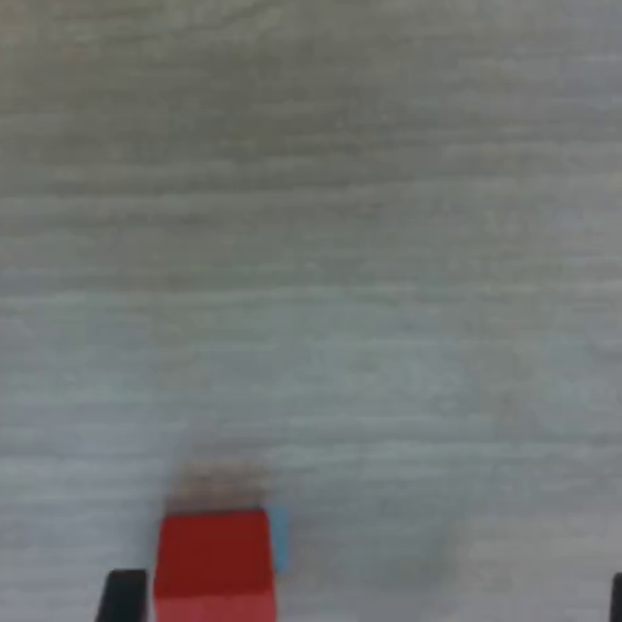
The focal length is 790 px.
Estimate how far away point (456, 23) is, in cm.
13.8
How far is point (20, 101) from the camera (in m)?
0.146
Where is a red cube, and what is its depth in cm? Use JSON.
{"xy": [214, 575], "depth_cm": 16.7}
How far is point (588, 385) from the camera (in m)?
0.168
